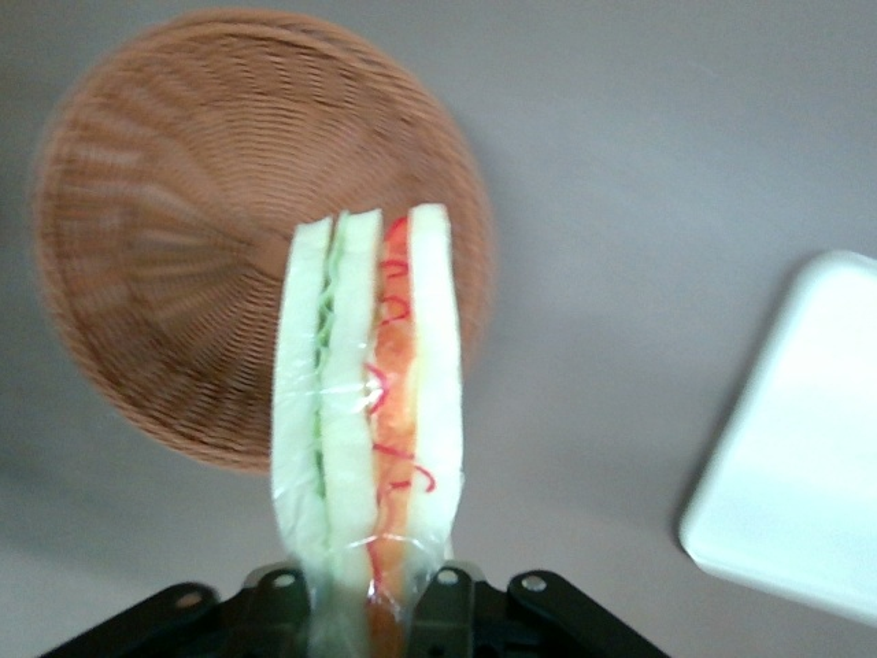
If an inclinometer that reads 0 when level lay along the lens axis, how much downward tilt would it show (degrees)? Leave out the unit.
78

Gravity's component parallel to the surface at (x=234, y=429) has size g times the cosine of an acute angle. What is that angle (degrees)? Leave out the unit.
36

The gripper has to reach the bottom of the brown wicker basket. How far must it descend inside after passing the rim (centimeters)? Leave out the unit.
5

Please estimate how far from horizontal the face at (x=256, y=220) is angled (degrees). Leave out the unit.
0

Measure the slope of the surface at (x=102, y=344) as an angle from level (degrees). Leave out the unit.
56

